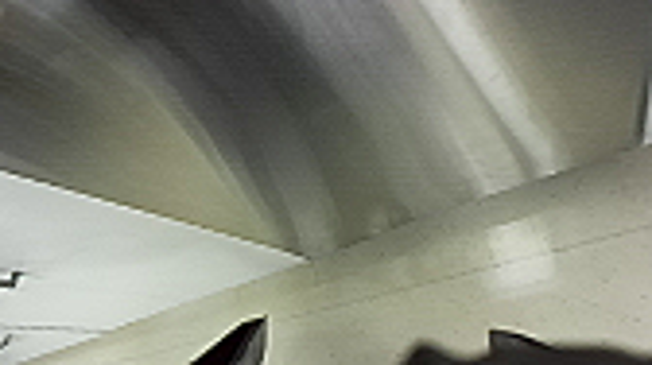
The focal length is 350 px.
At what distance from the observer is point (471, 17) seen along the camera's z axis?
30.4cm

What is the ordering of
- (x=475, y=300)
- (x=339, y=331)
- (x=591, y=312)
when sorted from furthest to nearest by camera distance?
(x=339, y=331), (x=475, y=300), (x=591, y=312)

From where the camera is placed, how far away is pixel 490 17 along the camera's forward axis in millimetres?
310

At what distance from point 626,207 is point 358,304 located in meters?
0.548

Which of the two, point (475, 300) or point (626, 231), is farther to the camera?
point (475, 300)

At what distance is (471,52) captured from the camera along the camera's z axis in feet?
1.112

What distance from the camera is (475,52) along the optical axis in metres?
0.340

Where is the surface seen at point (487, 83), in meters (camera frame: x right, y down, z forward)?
(0.175, -0.108, 0.382)

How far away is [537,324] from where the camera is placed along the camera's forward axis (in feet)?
2.040

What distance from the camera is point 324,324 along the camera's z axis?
86.0 cm

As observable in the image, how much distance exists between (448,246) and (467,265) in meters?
0.055

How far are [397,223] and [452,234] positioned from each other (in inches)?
5.88

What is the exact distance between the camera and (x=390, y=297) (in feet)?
2.588

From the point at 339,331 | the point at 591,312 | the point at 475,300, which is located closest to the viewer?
the point at 591,312

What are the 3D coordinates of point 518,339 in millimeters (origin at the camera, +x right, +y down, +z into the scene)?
(65, 53, 119)

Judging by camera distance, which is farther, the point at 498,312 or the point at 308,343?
the point at 308,343

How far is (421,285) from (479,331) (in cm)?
13.9

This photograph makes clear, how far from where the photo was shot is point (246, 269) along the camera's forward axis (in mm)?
844

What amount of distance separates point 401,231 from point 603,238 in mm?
372

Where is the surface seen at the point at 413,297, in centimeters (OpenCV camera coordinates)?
(19.0, 24.7, 76.0)

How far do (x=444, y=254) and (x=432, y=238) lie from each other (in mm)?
43

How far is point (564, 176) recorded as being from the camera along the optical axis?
67.0 cm
